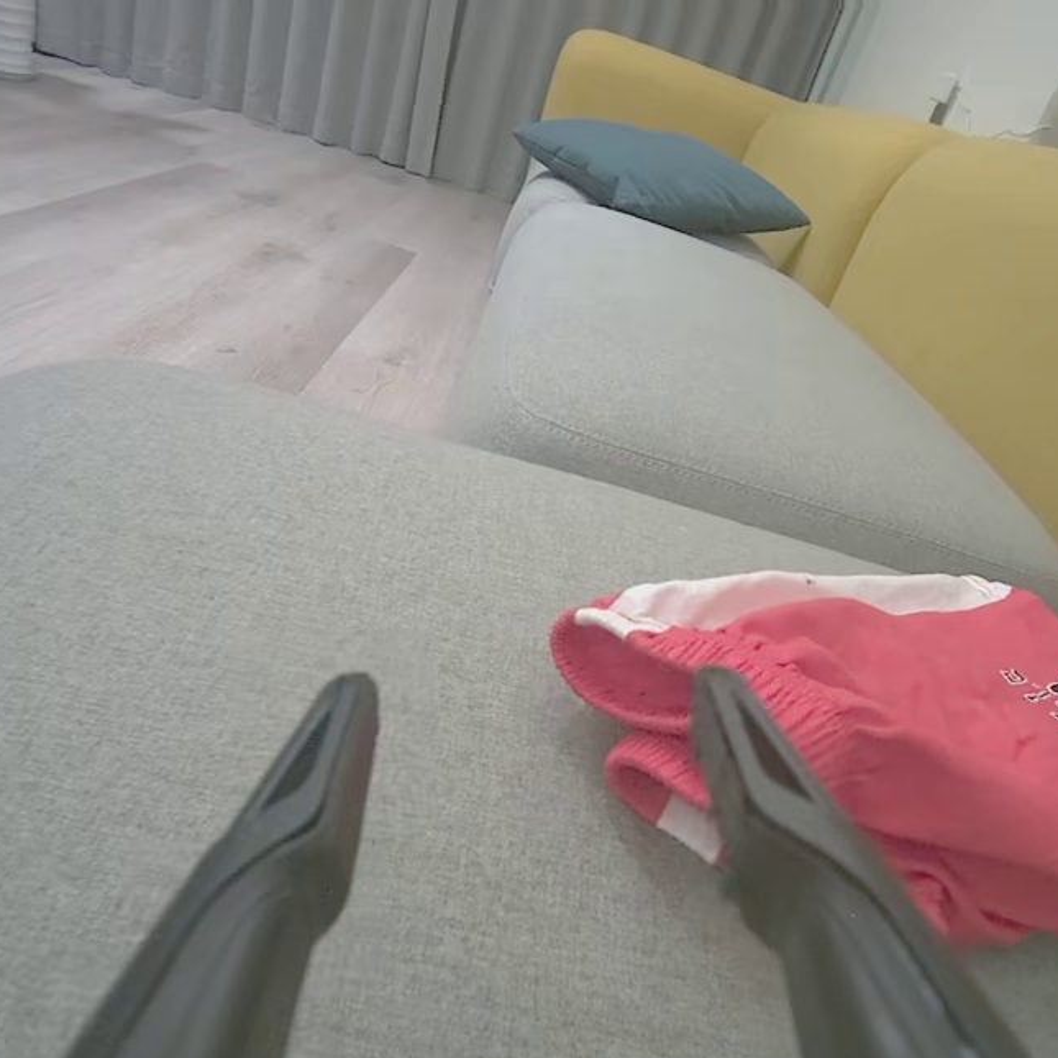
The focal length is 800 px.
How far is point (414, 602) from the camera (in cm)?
29.2
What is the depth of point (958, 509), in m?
0.672
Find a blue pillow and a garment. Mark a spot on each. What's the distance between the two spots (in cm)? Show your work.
Blue pillow: pixel (665, 177), depth ≈ 152.6 cm
Garment: pixel (985, 699), depth ≈ 29.6 cm
Gap across the image ≈ 89.4 cm
Depth gap = 152.6 − 29.6 = 123.0 cm
Distance = √(gap across the image² + depth gap²) = √(89.4² + 123.0²) = 152.1 cm
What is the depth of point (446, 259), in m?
2.265
